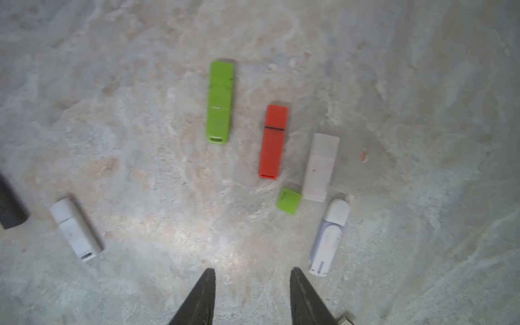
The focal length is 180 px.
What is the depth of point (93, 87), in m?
0.155
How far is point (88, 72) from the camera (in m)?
0.154
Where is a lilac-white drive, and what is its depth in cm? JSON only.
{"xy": [328, 239], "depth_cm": 15.8}
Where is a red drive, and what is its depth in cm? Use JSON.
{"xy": [273, 142], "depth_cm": 15.0}
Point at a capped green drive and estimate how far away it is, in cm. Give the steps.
Pixel: (220, 102)
Endpoints: (207, 101), (232, 103)
Size in pixels = √((232 − 207)² + (103 − 101)²) = 25 px
True size ≈ 2.0 cm
Distance = focal length × true size ÷ size in pixels = 180 × 2.0 ÷ 25 = 14.4 cm
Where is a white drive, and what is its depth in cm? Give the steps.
Pixel: (320, 167)
Endpoints: (307, 164), (333, 170)
Size in pixels = √((333 − 307)² + (170 − 164)²) = 27 px
True size ≈ 2.2 cm
Distance = focal length × true size ÷ size in pixels = 180 × 2.2 ÷ 27 = 14.7 cm
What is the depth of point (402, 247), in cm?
16.7
